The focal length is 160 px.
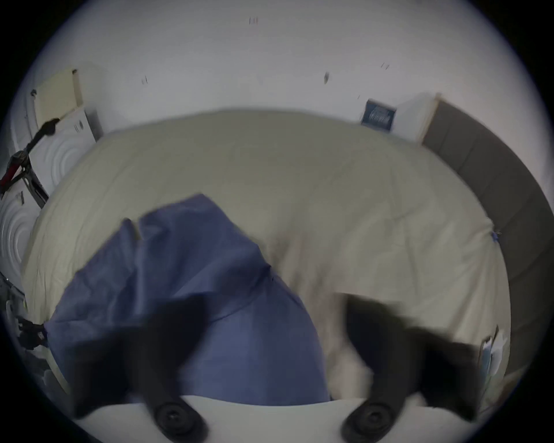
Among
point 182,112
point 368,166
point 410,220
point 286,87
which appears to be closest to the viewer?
point 410,220

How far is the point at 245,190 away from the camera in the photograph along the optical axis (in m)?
0.206

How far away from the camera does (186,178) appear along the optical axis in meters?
0.220

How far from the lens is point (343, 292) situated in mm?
141

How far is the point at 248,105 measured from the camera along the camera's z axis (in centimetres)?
39.8

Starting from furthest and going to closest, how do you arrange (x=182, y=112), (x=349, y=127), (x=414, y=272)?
(x=182, y=112) > (x=349, y=127) > (x=414, y=272)

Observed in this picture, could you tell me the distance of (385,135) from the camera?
1.026 ft

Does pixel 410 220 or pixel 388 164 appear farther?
pixel 388 164

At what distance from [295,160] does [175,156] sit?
225 mm

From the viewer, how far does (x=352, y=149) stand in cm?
26.4

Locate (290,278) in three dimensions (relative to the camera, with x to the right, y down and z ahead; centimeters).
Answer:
(1.3, 5.4, 14.9)

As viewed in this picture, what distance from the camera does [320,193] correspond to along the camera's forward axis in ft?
0.668

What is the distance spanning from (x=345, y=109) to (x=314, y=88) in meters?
0.289

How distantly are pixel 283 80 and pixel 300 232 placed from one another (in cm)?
73.5

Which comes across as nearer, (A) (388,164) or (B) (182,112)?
(A) (388,164)

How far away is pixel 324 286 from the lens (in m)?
0.145

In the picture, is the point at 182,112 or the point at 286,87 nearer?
the point at 182,112

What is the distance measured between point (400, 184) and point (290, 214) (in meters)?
0.200

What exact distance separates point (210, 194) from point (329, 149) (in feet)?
0.688

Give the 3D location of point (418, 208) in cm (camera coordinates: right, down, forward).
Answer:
(22.3, -2.2, 19.4)

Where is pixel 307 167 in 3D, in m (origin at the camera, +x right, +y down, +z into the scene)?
(0.045, -0.079, 0.230)

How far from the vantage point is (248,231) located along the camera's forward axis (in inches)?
6.87

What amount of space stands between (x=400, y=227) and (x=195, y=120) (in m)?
0.504
